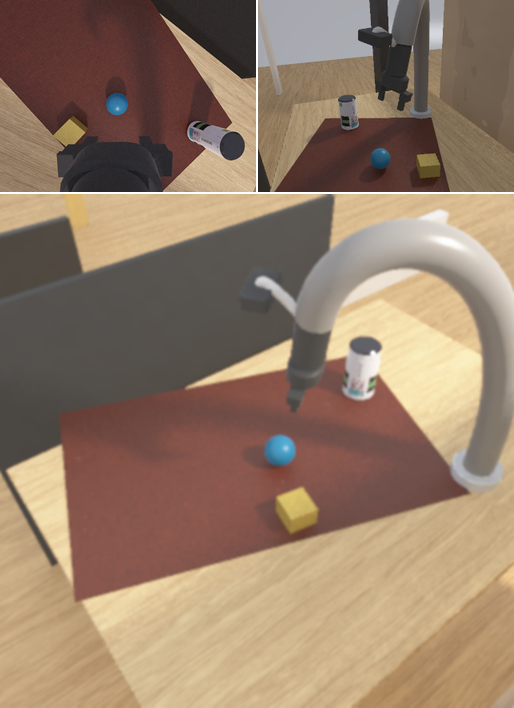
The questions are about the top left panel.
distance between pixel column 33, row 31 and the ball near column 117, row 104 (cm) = 28
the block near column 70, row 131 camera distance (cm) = 30
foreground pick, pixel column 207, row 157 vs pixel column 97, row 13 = pixel column 97, row 13
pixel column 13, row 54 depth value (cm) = 31
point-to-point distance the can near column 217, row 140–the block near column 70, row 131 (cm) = 34
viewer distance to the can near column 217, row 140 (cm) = 29
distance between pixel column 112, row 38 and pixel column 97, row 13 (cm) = 7
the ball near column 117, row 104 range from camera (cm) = 30
